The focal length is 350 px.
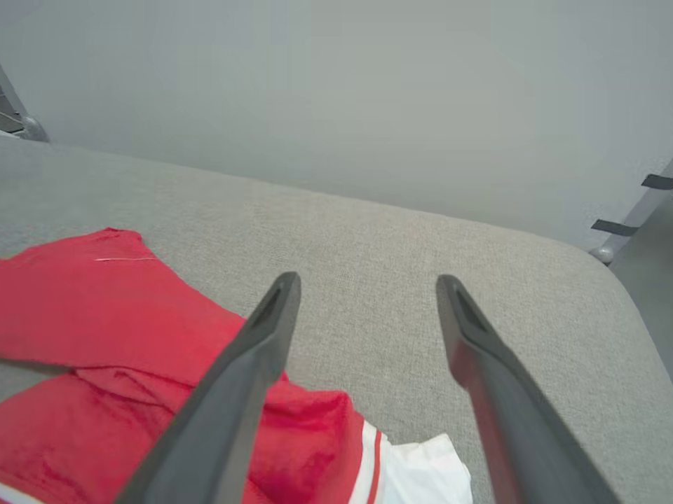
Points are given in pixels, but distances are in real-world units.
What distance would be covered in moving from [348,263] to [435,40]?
0.317 m

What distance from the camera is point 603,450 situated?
22.3cm

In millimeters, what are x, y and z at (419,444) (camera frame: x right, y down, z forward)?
(53, 122, 214)

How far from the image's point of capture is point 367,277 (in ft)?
1.037

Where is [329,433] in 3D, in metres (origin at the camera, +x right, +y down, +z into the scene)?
(-0.004, 0.105, 0.199)

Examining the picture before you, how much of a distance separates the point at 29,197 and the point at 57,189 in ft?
0.086

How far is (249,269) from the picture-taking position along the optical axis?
0.312m

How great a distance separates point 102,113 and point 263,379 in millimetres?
797

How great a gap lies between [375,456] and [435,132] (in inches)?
17.58

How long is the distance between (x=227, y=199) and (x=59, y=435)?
259 millimetres

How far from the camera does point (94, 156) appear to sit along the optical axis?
0.440 meters

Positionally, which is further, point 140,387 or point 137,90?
point 137,90

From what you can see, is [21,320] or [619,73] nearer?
[21,320]

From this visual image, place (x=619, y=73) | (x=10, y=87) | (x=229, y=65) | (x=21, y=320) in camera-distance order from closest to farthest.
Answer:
(x=21, y=320), (x=619, y=73), (x=229, y=65), (x=10, y=87)

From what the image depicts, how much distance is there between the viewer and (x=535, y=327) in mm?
292

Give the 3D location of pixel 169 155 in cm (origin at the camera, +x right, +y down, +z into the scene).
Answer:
(-33.1, -19.2, 69.6)

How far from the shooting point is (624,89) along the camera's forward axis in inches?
15.47

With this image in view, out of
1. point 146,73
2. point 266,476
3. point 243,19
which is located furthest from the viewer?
point 146,73

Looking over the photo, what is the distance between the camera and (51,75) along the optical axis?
65.0cm

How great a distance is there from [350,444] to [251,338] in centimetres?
14.5

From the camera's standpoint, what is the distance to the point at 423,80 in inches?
18.11

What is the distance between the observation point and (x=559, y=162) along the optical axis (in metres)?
0.479
